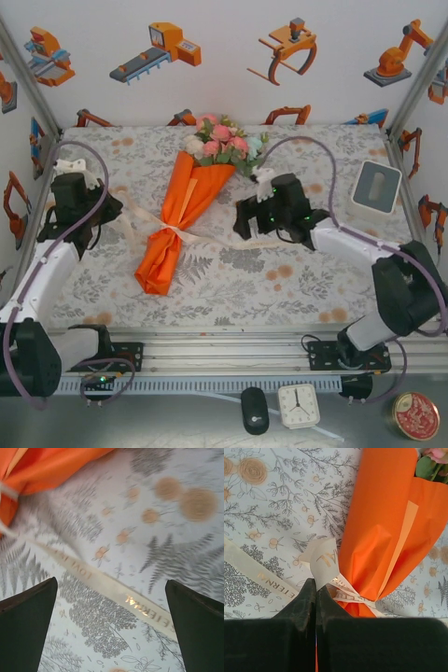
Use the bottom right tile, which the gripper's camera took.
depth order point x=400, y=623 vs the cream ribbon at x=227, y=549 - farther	The cream ribbon at x=227, y=549
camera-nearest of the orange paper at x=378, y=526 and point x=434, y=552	The orange paper at x=378, y=526
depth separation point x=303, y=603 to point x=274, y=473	7.7 in
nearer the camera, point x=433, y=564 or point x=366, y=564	Point x=366, y=564
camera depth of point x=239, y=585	10.1 in
